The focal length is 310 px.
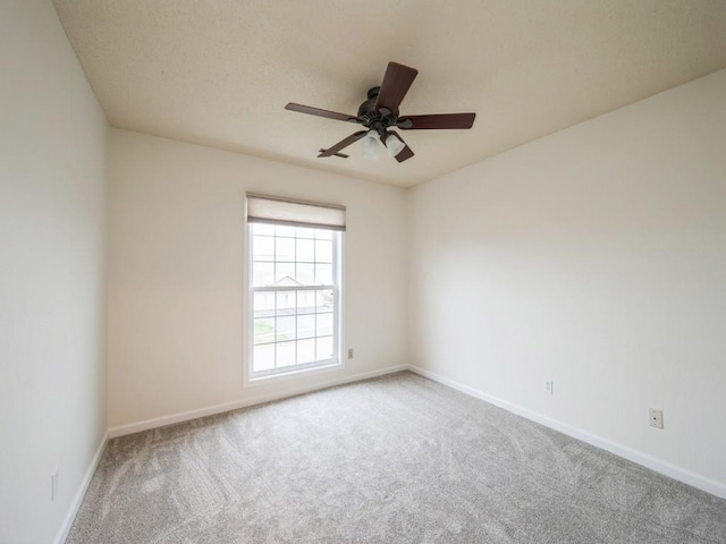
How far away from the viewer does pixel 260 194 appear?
122 inches

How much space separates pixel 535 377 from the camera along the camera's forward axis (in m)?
2.74

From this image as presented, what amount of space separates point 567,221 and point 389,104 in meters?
1.82

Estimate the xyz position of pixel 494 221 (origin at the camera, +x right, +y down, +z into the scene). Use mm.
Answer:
(1324, -510, 3117)

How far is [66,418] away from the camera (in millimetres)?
1577

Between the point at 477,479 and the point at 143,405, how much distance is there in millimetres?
2652

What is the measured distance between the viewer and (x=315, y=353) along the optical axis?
360 cm

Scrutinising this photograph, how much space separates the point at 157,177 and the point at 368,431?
2.82 m

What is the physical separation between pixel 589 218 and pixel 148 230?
3596mm

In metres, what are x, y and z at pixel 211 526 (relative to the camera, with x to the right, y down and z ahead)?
(-0.79, 1.33, 1.61)

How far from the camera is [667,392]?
2.02m

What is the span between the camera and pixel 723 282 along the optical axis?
182 cm

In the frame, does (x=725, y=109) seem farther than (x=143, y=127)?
No

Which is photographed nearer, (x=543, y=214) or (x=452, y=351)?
(x=543, y=214)

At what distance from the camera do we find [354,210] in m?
3.77

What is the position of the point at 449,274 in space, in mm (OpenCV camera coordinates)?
(1015, 33, 3607)

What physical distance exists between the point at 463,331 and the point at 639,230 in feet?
5.88

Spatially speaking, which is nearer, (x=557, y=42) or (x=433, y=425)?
(x=557, y=42)

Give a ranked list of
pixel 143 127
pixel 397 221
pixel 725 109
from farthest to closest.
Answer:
1. pixel 397 221
2. pixel 143 127
3. pixel 725 109

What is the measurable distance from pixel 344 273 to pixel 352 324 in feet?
2.07

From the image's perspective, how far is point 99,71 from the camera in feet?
6.02

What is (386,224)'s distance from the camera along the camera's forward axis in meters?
4.05

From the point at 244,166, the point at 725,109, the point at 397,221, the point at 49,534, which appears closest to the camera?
the point at 49,534
